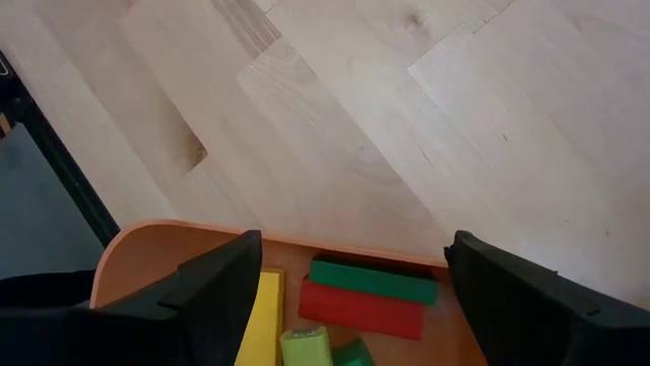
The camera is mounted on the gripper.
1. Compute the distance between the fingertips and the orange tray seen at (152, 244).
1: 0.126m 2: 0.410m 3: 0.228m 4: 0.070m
1
